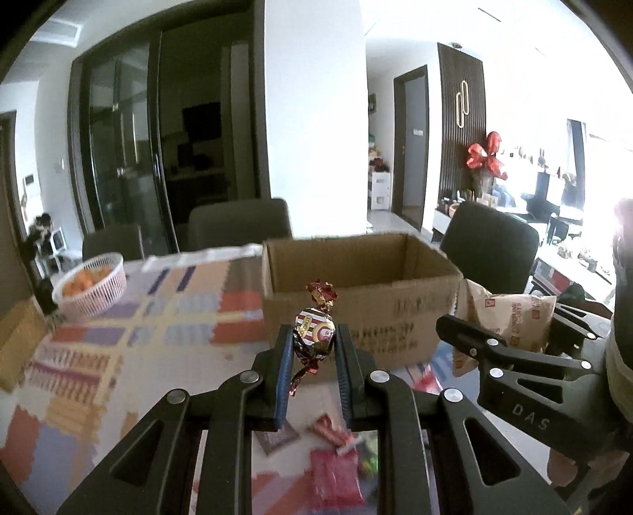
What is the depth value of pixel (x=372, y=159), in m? 3.558
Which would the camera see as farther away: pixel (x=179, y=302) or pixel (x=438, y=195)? pixel (x=438, y=195)
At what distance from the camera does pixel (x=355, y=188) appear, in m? 1.457
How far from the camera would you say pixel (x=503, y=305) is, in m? 0.140
